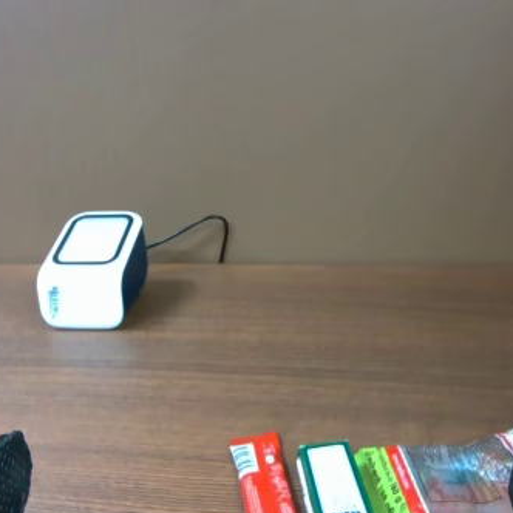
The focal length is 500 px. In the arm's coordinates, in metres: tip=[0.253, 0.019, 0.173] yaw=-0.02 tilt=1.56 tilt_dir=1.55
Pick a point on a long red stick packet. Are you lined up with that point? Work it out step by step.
Long red stick packet: pixel (255, 450)
Where the gripper would land, going straight down: below the image
Error right in the image ≈ -0.018 m
Error up in the image ≈ 0.186 m
Image right, in the arm's axes = (cos(yaw), sin(yaw)) = (cos(-0.02), sin(-0.02)) = (1.000, -0.020)
Image up, in the arm's axes = (-sin(yaw), cos(yaw)) = (0.020, 1.000)
Move = error right × image right + error up × image up = -0.018 × (1.000, -0.020) + 0.186 × (0.020, 1.000) = (-0.014, 0.186) m
Target = tip + move = (0.253, 0.019) + (-0.014, 0.186) = (0.239, 0.205) m
Distance to move = √((-0.014)² + 0.186²) = 0.187 m
Lined up (within 0.02 m)? 0.187 ≥ 0.02, so no
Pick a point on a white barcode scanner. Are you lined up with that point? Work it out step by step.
White barcode scanner: pixel (95, 268)
Where the gripper would land, going straight down: below the image
Error right in the image ≈ -0.181 m
Error up in the image ≈ 0.378 m
Image right, in the arm's axes = (cos(yaw), sin(yaw)) = (cos(-0.02), sin(-0.02)) = (1.000, -0.020)
Image up, in the arm's axes = (-sin(yaw), cos(yaw)) = (0.020, 1.000)
Move = error right × image right + error up × image up = -0.181 × (1.000, -0.020) + 0.378 × (0.020, 1.000) = (-0.173, 0.382) m
Target = tip + move = (0.253, 0.019) + (-0.173, 0.382) = (0.080, 0.401) m
Distance to move = √((-0.173)² + 0.382²) = 0.419 m
Lined up (within 0.02 m)? 0.419 ≥ 0.02, so no
